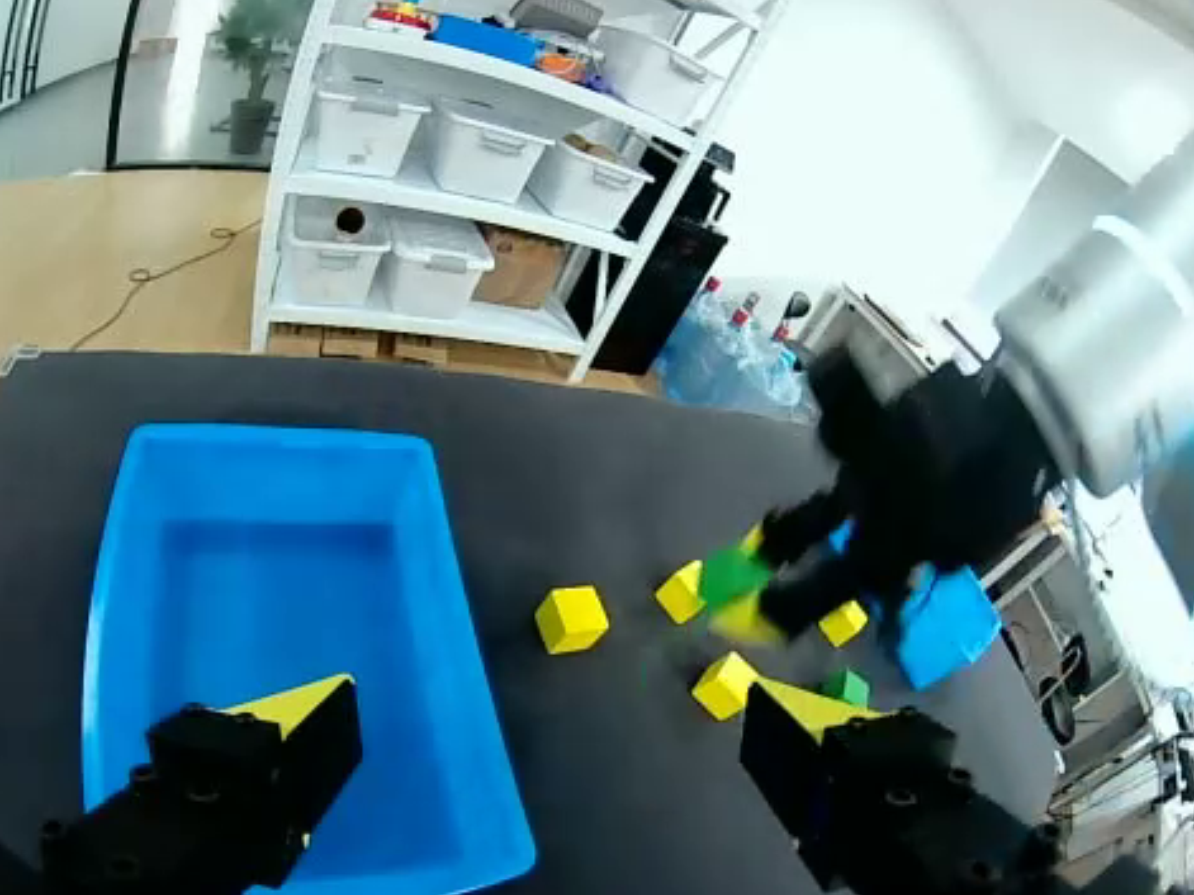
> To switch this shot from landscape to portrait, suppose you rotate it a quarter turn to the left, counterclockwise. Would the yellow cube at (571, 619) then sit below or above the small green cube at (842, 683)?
below
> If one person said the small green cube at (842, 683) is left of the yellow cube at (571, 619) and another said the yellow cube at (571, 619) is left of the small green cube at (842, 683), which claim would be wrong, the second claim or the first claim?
the first claim
